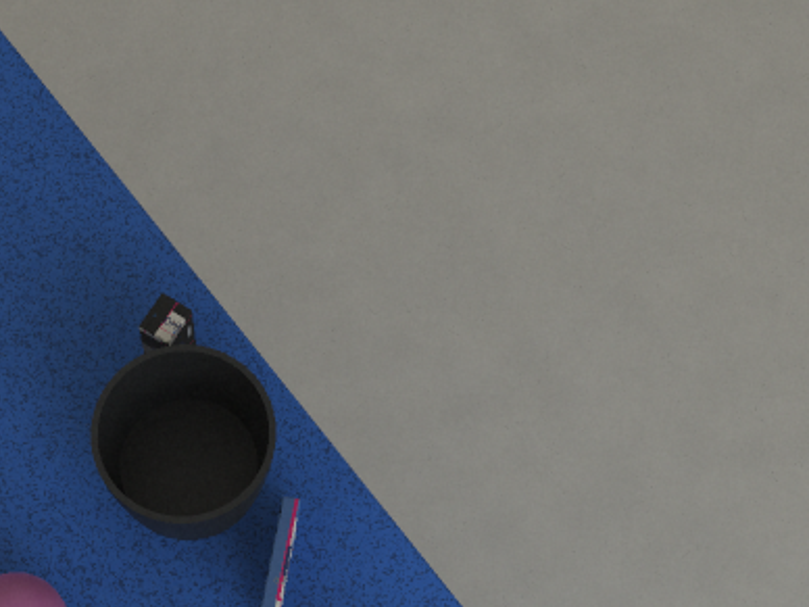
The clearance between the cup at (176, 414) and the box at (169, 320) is 7 mm.
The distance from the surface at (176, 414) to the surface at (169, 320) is 61 mm.
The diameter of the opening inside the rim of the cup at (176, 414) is 86 mm.
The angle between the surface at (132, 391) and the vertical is 5 deg.
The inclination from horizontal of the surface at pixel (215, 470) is 0 deg.
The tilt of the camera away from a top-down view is 21 deg.
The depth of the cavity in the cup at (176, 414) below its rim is 63 mm.
